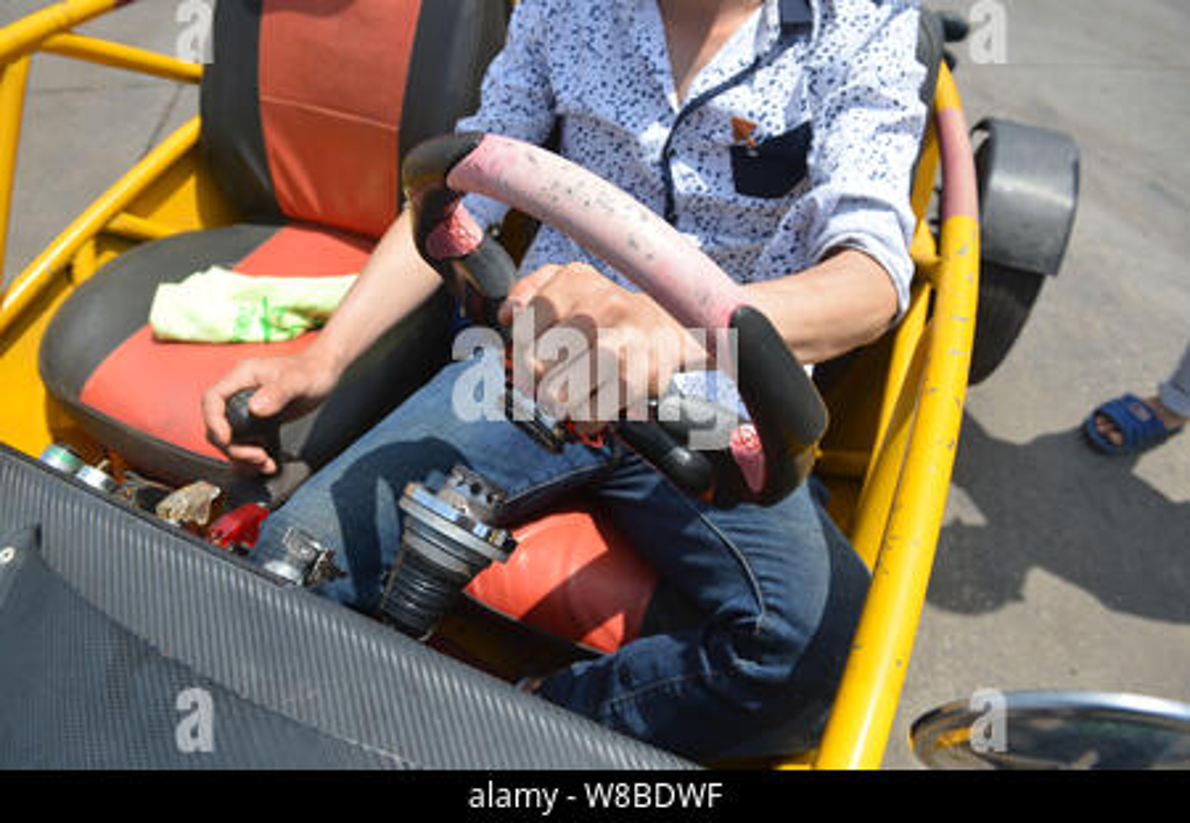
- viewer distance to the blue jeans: 114 centimetres
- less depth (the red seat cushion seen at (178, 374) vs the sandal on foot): The red seat cushion
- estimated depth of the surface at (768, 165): 119 centimetres
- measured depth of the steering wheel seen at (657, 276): 75 centimetres
